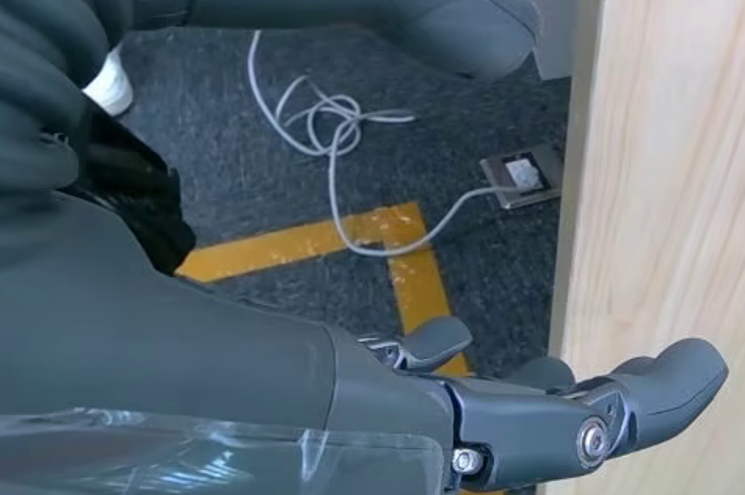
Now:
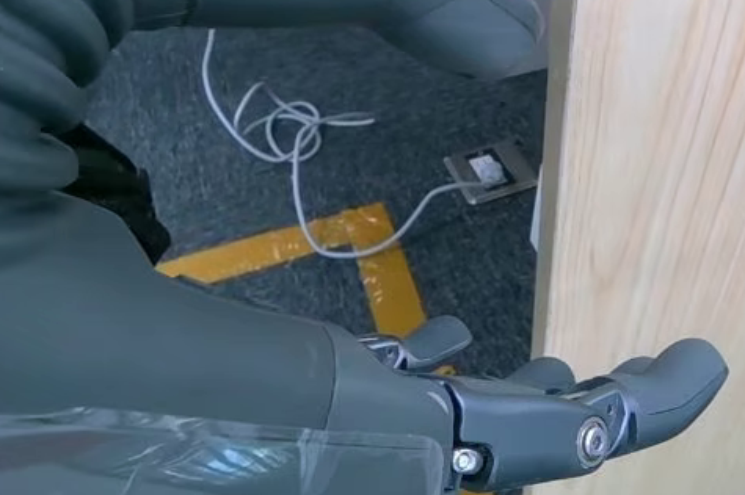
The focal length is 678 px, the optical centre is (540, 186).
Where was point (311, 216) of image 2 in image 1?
[345, 212]
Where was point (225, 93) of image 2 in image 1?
[270, 84]
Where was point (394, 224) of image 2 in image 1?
[427, 225]
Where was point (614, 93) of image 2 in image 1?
[638, 139]
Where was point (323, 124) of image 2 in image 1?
[364, 119]
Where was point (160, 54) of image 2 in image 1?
[211, 42]
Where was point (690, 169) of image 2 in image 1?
[720, 216]
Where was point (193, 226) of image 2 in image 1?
[231, 215]
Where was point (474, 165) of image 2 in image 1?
[510, 168]
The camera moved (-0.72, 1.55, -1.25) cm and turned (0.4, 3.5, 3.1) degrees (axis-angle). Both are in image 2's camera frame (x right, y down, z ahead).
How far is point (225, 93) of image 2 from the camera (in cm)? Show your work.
Same point in image 1: (270, 84)
Lens distortion: small
With the camera's turn undone = (270, 84) rotated by (-0.4, -3.5, -3.1) degrees = (216, 102)
Disparity in x = 216 - 225 = -9 px, too small to triangulate
Depth ≈ 108.6 cm
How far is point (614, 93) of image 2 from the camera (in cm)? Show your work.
Same point in image 1: (638, 139)
Lens distortion: small
With the camera's turn undone = (638, 139) rotated by (-0.4, -3.5, -3.1) degrees = (593, 140)
Disparity in y = 140 - 93 = 47 px
Pixels from centre = 140 - 186 = -46 px
Depth = (focal length * move down - pixels from centre * move ahead) / disparity = (678 * 1.55 - (-46) * (-1.25)) / 47 = (1050.9 - 57.5) / 47 = 993.4 / 47 = 21.1 cm
